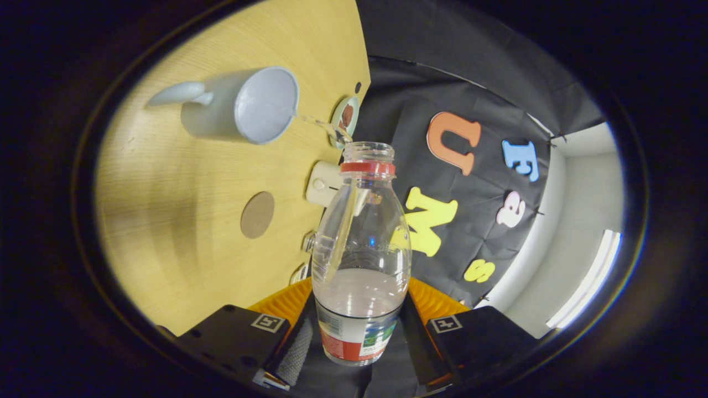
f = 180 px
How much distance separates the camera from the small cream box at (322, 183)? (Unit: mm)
Around 450 mm.
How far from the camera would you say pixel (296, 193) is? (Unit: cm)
43.8 cm.
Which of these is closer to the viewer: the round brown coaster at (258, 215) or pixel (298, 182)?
The round brown coaster at (258, 215), by the look of it.
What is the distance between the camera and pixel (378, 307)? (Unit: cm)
Maybe 8.5 cm.
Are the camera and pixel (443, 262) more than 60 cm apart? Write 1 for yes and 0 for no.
1
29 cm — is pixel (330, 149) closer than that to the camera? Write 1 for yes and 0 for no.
0
